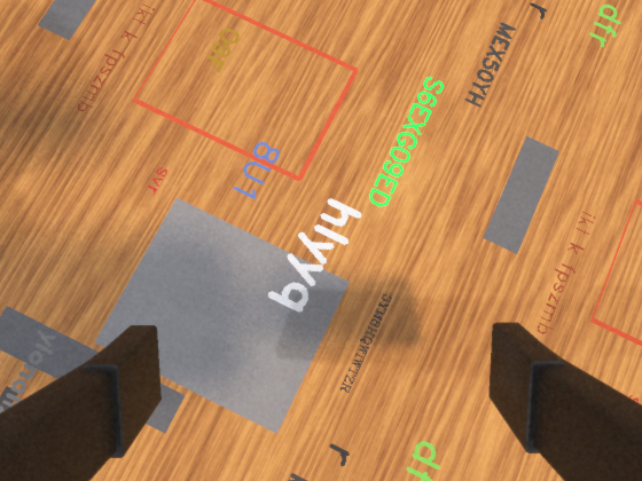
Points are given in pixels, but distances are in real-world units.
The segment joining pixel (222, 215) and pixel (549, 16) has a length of 7.3 inches.
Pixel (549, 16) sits 9.4 inches from the camera.
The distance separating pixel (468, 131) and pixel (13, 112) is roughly 8.1 inches.
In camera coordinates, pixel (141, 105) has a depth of 8.9 inches.
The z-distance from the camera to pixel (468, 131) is 9.0 inches.
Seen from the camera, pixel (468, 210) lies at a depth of 8.7 inches.
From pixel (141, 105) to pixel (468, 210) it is 6.1 inches.
